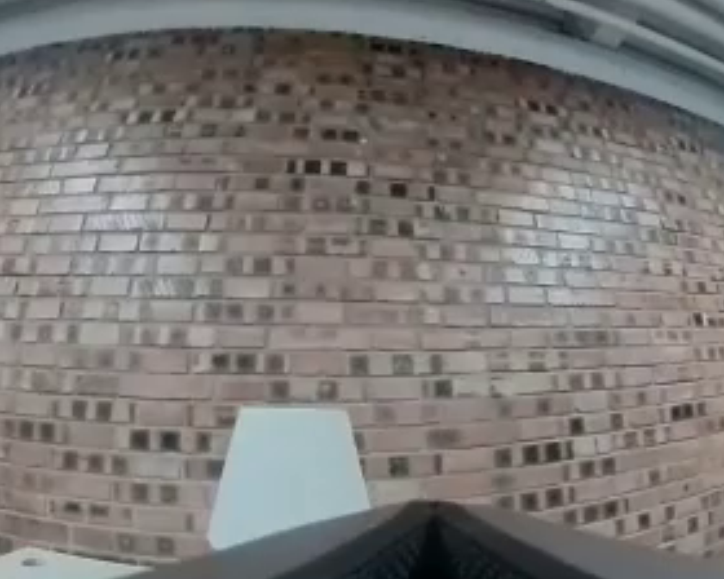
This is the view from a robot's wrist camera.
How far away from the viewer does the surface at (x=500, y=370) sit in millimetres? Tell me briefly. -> Depth: 930 millimeters.
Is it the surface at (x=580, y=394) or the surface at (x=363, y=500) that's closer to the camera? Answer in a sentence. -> The surface at (x=363, y=500) is closer to the camera.
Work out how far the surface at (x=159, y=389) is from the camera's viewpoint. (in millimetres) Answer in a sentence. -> The depth is 869 millimeters.
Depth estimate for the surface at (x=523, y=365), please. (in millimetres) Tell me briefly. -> 939 millimeters from the camera.
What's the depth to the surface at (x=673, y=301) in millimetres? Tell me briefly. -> 1037 millimeters, roughly.
